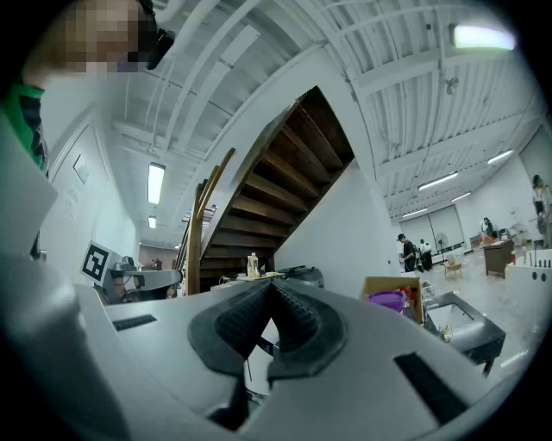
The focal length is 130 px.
how much farther point 378,195 is than point 249,139: 0.62 m
camera-to-wooden stair at 258,189 distance: 1.32 m
point 190,244 distance from lens: 1.52 m
the wooden stair at 258,189 to point 290,235 dist: 1.15 m
